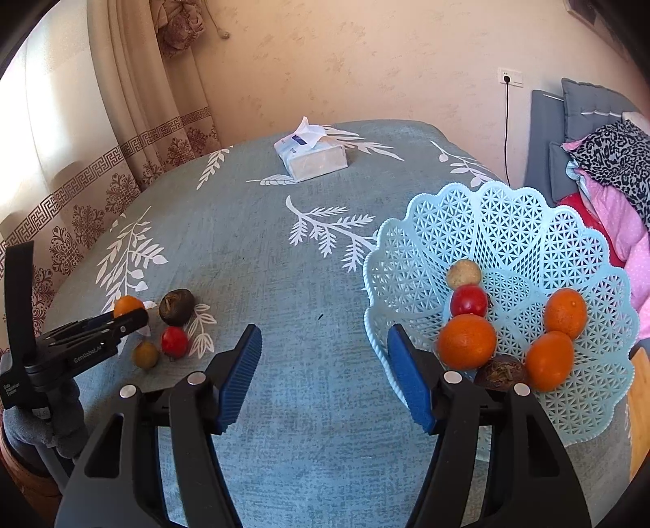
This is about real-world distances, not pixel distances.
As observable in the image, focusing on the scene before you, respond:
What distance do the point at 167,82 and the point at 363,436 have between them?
1.02 meters

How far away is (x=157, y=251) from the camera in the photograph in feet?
1.05

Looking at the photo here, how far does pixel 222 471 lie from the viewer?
109mm

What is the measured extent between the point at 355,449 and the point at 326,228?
21.7cm

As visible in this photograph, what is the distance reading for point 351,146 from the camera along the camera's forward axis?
439mm

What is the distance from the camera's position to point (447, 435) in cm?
4.9

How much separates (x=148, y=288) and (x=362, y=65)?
1.14m

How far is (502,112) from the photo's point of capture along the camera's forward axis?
859 millimetres

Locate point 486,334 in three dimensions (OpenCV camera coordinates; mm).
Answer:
(93, 38, 116)

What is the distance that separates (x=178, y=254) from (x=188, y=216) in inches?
3.94

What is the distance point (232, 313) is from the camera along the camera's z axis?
21.3 centimetres

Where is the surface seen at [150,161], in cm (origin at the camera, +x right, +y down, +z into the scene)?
(-53.4, -32.8, 59.4)

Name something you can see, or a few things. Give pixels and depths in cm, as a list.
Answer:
- tissue pack (310, 156): 35.0 cm
- pale blue lattice basket (508, 227): 17.9 cm

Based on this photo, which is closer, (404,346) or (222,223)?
(404,346)

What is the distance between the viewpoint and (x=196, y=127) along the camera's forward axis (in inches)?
36.27

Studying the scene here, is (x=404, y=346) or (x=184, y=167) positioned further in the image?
(x=184, y=167)

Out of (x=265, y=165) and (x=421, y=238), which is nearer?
(x=421, y=238)

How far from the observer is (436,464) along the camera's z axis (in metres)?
0.04
